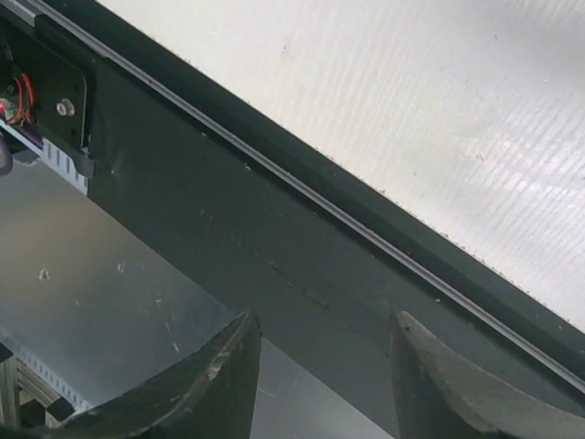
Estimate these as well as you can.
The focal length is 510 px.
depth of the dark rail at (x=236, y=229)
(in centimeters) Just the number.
37
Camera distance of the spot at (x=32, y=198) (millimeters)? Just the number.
511
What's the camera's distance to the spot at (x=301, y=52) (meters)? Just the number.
0.29
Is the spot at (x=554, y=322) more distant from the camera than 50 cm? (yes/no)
no
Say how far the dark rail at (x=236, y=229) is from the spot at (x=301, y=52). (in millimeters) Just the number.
136
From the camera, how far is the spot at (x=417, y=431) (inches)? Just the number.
4
